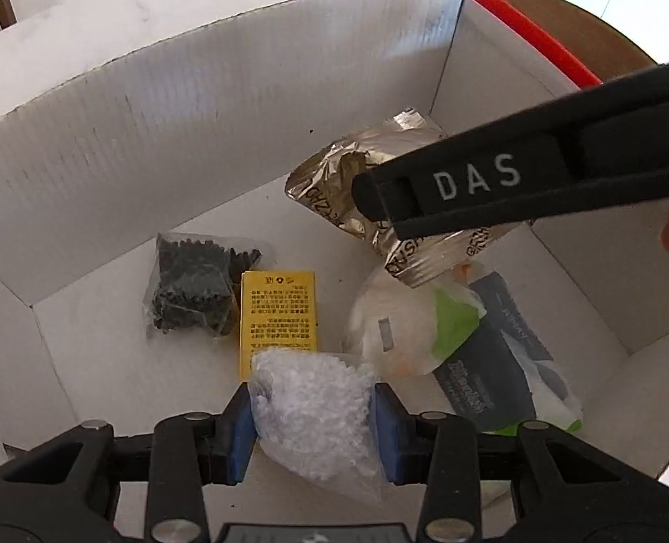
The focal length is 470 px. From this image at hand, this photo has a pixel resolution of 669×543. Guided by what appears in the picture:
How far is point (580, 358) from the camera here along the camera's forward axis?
9.02 inches

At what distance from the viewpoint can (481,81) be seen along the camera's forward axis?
0.24 metres

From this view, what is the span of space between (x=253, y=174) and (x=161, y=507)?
0.681 feet

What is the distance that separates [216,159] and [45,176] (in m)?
0.09

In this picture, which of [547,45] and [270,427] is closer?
[270,427]

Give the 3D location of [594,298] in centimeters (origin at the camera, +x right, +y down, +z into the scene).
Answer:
(15.2, 1.5, 24.2)

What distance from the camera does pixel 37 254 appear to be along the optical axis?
19.1 cm

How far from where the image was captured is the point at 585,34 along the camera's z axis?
38.6 cm

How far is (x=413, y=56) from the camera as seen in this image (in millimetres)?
244

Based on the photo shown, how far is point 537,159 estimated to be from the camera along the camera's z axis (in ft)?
0.25

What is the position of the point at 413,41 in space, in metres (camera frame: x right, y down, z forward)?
(0.044, -0.126, 0.233)

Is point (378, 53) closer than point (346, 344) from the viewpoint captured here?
No

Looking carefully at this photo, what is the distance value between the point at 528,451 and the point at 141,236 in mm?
214

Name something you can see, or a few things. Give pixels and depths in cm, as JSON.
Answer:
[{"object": "yellow card", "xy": [279, 310], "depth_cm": 19.4}]

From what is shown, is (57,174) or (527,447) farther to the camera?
(57,174)

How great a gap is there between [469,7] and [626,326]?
0.20 m

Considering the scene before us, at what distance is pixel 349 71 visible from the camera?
22.8cm

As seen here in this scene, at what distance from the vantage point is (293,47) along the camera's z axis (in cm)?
19.6
